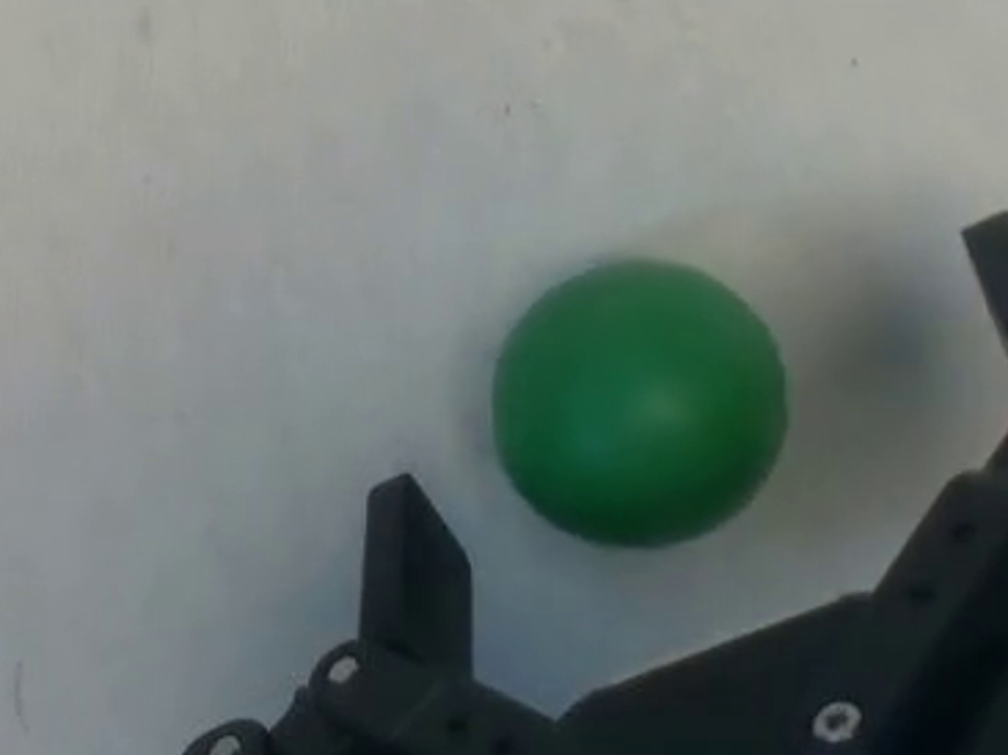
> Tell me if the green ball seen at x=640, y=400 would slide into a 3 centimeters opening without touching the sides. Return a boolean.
false
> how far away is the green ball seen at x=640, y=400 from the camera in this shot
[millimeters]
234
